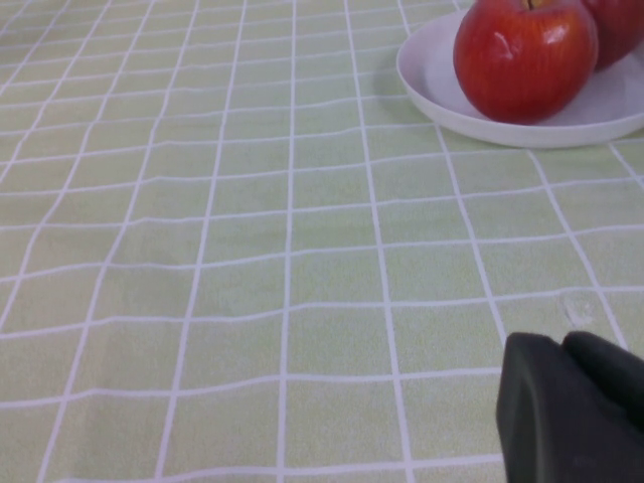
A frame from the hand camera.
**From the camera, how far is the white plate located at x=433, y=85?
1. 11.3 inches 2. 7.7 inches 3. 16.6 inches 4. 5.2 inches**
3.

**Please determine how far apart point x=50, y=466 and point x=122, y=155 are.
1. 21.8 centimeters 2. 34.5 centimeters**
1.

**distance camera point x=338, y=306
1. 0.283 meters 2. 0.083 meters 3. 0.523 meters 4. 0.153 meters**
1.

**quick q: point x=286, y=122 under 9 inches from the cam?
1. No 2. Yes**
1.

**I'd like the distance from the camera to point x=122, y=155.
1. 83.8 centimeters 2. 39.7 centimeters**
2.

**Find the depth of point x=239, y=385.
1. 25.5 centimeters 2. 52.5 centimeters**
1.

